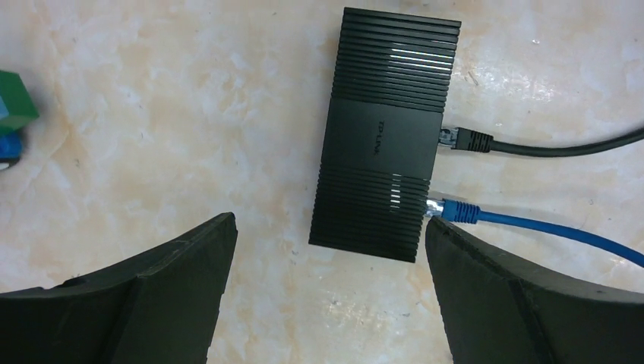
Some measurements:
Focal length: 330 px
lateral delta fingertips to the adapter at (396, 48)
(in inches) 1.5 in right
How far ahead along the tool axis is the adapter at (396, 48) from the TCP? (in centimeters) about 9.3 cm
